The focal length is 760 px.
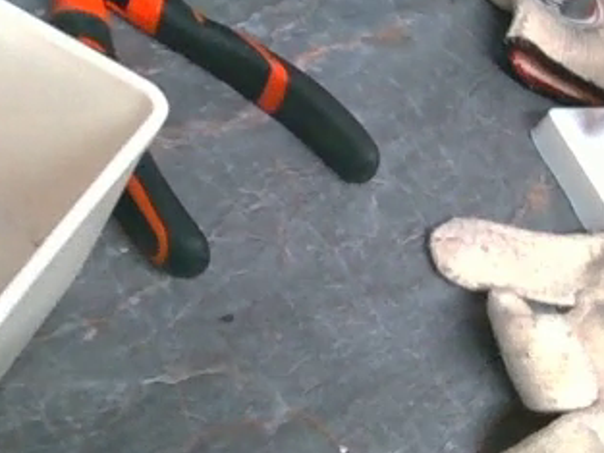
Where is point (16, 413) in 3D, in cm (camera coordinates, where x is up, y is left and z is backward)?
(-4.7, 7.2, -19.5)

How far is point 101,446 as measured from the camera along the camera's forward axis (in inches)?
7.79

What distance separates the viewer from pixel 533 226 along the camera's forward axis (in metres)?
0.304

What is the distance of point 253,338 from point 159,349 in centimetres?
2.9

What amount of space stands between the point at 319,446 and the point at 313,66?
161 millimetres

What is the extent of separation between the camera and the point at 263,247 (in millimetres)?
251

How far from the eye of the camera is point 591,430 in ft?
0.751

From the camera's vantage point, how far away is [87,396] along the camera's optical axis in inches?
8.03

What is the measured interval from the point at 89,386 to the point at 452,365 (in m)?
0.116

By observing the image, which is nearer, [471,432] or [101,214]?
[101,214]

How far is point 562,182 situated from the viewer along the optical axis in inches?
12.72

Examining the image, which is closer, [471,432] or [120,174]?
[120,174]

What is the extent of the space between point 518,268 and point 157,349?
138mm

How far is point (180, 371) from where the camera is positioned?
0.711 ft

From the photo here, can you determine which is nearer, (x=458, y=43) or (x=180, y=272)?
(x=180, y=272)

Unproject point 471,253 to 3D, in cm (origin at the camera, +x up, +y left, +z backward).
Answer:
(-1.0, -6.2, -27.3)

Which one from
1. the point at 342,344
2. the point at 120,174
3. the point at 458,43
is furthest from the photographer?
the point at 458,43

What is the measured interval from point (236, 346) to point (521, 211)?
142 millimetres

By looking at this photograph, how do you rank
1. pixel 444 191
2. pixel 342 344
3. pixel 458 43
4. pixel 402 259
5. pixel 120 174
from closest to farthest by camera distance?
pixel 120 174 → pixel 342 344 → pixel 402 259 → pixel 444 191 → pixel 458 43

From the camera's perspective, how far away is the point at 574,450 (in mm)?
222

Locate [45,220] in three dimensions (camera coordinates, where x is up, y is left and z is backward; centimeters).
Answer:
(0.2, 7.3, -21.8)

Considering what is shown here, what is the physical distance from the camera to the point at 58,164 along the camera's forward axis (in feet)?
0.657

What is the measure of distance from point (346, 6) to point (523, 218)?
12.8cm
